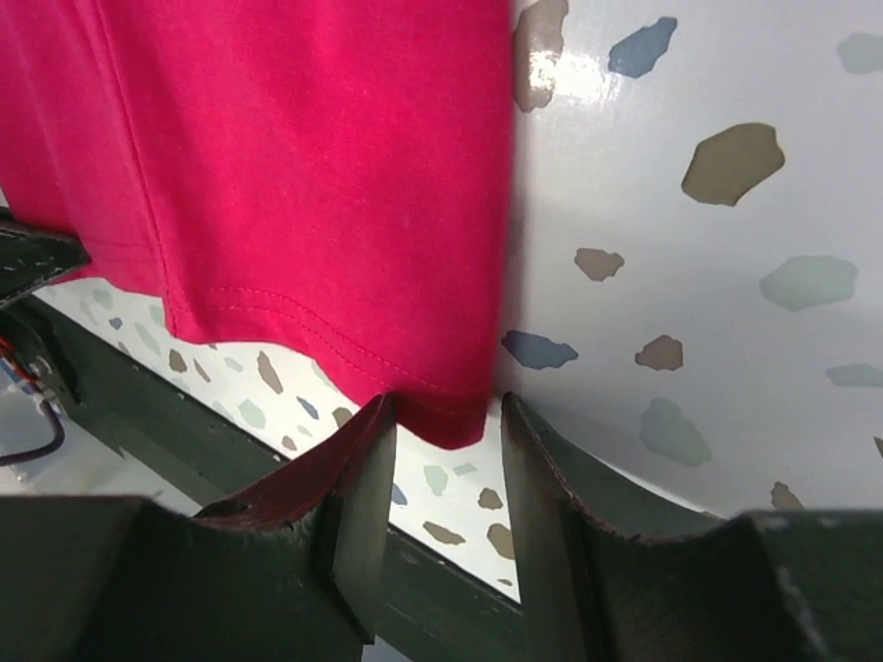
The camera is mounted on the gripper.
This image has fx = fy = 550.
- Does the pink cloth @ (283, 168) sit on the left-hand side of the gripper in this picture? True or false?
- True
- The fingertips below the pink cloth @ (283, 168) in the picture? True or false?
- True
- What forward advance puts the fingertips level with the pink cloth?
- 4.2 centimetres
